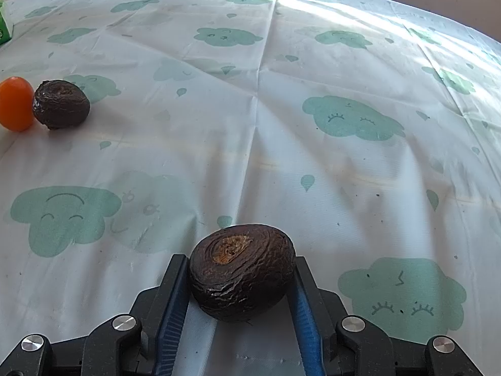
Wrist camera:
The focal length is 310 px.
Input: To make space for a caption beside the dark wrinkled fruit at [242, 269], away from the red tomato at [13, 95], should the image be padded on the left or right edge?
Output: right
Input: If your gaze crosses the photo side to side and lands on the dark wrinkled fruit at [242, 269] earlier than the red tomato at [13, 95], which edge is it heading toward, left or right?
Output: left
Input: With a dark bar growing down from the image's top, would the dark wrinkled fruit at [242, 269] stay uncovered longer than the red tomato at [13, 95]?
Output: yes
